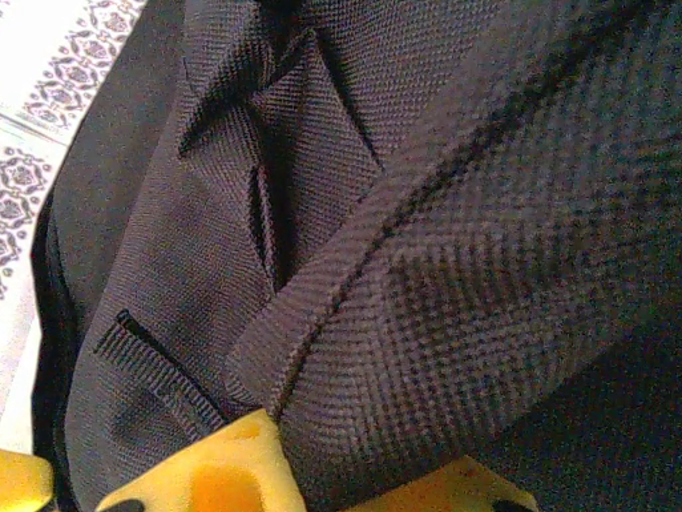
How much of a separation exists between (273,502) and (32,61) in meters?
0.771

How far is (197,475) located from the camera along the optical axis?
0.070 meters

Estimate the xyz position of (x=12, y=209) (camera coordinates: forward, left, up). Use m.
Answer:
(0.731, 0.476, 0.067)

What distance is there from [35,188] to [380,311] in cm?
84.8

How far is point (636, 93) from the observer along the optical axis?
52 mm

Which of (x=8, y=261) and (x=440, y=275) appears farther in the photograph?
(x=8, y=261)

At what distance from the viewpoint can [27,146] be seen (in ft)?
2.509

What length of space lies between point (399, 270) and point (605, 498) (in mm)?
57

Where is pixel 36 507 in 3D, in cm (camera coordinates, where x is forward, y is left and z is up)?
(18.2, 10.9, -9.0)

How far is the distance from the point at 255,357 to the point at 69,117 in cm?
81.4

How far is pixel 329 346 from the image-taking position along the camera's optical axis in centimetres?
6.4

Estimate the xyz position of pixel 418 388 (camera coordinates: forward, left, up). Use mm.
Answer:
(59, -8, -15)

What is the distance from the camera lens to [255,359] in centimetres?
7.6

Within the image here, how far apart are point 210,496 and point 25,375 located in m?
0.641

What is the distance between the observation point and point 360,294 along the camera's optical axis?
0.206 feet

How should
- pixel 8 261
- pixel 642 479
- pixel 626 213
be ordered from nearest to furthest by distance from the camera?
pixel 626 213, pixel 642 479, pixel 8 261

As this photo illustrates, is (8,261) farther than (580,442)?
Yes

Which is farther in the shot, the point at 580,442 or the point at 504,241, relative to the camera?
the point at 580,442

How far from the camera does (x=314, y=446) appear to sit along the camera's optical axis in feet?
0.208

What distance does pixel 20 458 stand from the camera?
18.5 centimetres

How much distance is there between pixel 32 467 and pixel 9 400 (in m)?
0.520

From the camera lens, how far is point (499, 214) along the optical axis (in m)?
0.056

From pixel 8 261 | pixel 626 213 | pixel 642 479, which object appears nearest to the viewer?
pixel 626 213
